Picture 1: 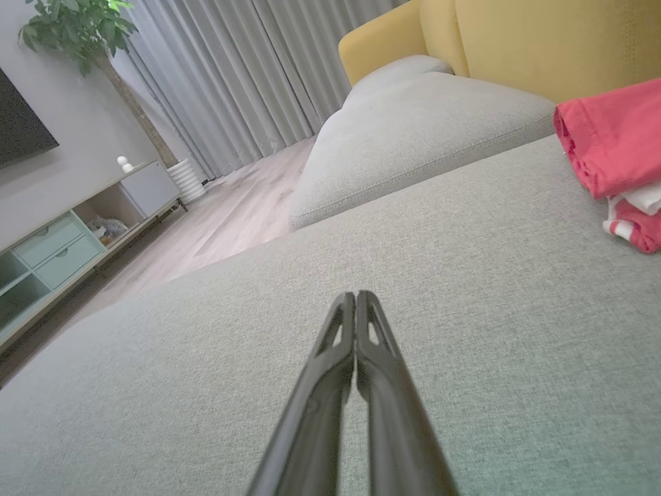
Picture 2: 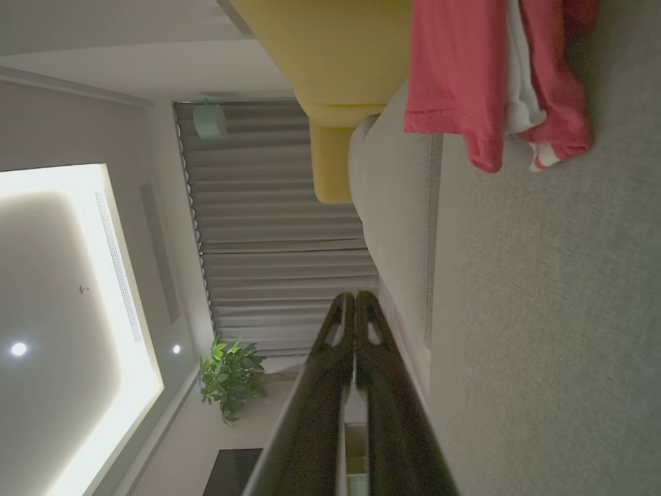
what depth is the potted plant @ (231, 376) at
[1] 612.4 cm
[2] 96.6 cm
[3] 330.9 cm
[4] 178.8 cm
[3]
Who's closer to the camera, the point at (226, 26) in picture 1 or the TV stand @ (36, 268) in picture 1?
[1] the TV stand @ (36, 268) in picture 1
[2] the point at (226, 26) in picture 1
[1]
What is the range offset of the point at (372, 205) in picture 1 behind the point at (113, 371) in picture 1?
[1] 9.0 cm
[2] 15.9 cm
[1]
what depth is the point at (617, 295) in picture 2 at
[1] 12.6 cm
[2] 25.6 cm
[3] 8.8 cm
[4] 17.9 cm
[1]
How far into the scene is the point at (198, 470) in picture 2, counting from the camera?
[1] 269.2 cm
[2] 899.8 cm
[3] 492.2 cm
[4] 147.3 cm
[1]
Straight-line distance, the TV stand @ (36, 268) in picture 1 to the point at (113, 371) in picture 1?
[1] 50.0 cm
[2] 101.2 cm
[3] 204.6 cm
[3]
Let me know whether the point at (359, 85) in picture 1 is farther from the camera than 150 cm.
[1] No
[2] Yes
[2]
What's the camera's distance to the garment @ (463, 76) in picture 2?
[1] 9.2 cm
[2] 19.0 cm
[2]
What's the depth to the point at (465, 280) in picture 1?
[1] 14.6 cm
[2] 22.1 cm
[2]
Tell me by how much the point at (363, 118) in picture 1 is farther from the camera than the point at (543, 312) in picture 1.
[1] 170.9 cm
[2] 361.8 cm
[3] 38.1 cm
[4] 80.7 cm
[4]
